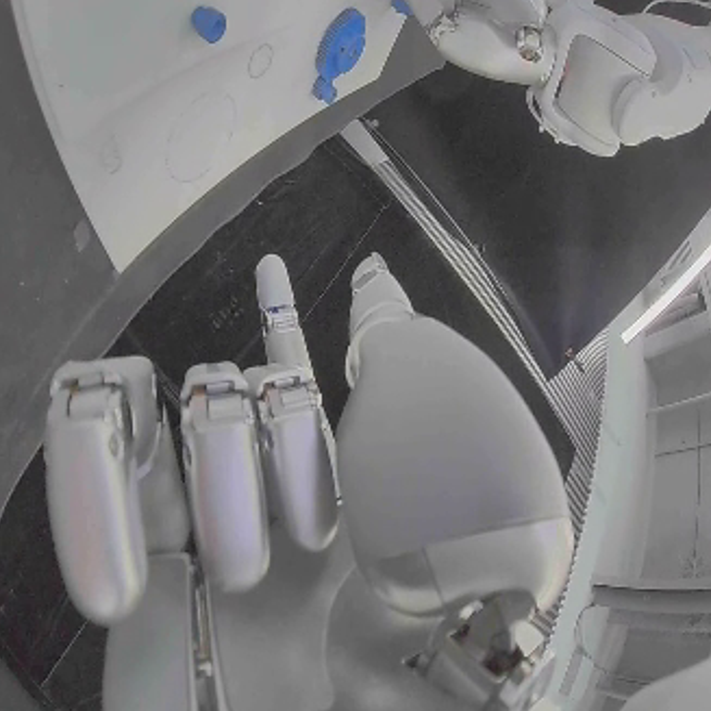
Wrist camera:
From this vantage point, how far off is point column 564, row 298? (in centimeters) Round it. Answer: 105 cm
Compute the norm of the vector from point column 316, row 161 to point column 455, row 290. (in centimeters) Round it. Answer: 60 cm
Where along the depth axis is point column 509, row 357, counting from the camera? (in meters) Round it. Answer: 1.07 m
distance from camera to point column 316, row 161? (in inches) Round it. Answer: 34 in
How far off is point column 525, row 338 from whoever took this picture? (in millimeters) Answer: 1209 mm
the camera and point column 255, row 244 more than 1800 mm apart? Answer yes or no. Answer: no
